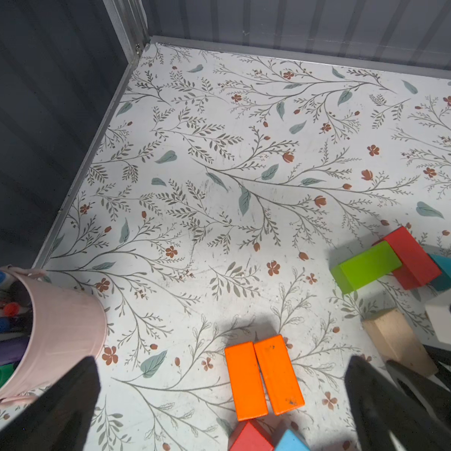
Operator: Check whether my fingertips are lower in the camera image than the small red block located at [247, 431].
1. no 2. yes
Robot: 1.
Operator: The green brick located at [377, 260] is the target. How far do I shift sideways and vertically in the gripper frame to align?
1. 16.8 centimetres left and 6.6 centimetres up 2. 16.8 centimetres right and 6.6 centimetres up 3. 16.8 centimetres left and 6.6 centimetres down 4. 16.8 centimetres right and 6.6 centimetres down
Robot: 4.
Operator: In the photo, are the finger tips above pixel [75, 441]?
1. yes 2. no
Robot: 1.
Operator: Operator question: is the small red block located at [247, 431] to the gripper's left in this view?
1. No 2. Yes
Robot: 1.
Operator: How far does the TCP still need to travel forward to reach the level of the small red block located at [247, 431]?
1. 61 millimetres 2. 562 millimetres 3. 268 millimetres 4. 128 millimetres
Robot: 1.
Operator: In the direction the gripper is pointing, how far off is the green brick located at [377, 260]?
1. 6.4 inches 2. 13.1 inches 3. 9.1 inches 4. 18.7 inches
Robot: 1.
